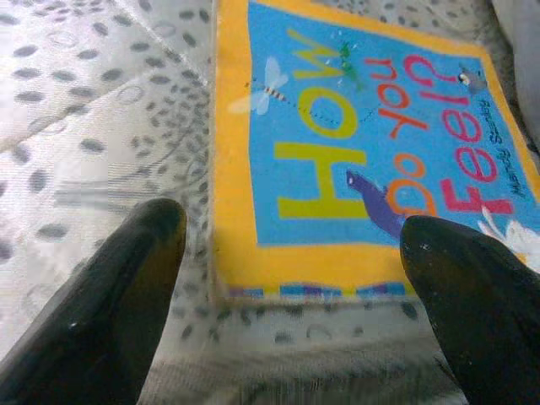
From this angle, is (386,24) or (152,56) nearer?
(152,56)

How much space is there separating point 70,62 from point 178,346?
12.2 centimetres

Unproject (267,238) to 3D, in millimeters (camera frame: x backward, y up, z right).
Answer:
(-122, -13, -2)

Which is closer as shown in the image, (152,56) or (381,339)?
(381,339)

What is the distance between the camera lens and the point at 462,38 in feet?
0.726

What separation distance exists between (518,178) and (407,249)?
11.3 cm

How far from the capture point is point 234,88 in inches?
5.96

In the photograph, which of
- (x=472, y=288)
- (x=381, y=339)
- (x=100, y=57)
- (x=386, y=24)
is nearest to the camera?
(x=472, y=288)

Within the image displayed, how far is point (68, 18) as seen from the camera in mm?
152

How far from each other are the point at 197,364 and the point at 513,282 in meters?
0.087

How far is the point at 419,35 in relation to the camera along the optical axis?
208mm

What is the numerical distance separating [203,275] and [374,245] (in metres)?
0.063

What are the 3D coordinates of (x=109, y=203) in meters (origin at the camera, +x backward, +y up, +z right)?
(-0.121, 0.000, -0.058)

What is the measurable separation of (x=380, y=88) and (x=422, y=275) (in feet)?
0.369

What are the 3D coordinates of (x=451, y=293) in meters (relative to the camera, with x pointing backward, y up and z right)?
(-0.077, -0.020, 0.040)

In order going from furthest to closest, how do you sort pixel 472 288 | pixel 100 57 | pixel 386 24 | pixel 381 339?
pixel 386 24, pixel 100 57, pixel 381 339, pixel 472 288

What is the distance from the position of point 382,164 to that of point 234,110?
67 mm

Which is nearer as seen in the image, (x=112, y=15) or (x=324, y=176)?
(x=324, y=176)

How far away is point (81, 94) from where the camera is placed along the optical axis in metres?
0.137

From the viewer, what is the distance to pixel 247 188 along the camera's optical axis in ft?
0.426

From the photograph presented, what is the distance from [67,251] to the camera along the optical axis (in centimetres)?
11.1

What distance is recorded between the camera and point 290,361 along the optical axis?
4.42 inches

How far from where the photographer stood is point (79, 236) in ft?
0.375
